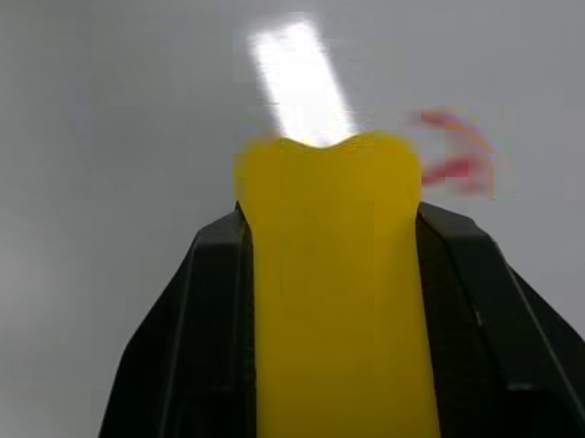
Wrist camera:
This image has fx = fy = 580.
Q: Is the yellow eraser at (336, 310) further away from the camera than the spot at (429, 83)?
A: nope
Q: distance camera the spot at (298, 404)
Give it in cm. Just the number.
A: 7.7
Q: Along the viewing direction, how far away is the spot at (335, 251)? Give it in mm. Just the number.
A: 84
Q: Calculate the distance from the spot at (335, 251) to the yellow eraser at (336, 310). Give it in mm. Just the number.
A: 8
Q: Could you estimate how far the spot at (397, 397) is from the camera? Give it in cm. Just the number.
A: 7.6
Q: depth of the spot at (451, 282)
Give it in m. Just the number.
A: 0.073
